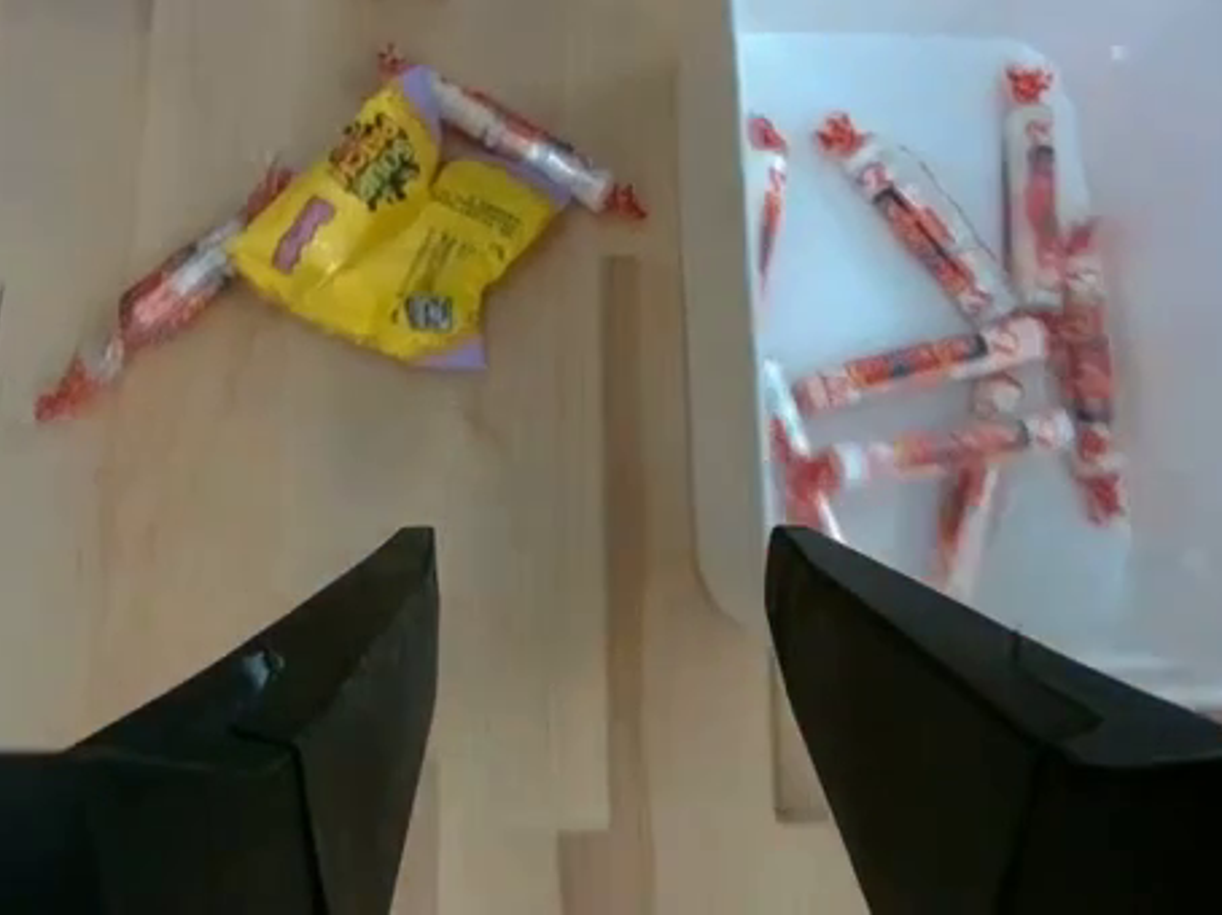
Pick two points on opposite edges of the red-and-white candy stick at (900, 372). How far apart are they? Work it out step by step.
Actual size ≈ 6.7 cm
Opposite edges: (798, 400), (1045, 333)
Size in the image = √((1045 - 798)² + (400 - 333)²) = 256 px
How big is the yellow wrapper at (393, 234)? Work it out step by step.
Actual size ≈ 5.5 cm
Opposite edges: (308, 170), (480, 300)
Size in the image = √((480 - 308)² + (300 - 170)²) = 216 px
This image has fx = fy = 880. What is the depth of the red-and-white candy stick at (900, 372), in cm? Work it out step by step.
Distance = focal length × actual size / size in the image = 880 × 6.7 / 256 = 23.0 cm
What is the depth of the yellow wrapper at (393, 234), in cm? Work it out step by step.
Distance = focal length × actual size / size in the image = 880 × 5.5 / 216 = 22.4 cm
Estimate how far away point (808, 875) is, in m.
0.23
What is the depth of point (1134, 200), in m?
0.24
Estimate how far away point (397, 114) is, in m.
0.23
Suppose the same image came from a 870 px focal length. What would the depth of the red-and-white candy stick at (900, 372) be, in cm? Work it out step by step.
Distance = focal length × actual size / size in the image = 870 × 6.7 / 256 = 22.8 cm
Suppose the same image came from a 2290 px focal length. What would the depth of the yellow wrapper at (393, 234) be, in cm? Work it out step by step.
Distance = focal length × actual size / size in the image = 2290 × 5.5 / 216 = 58.3 cm
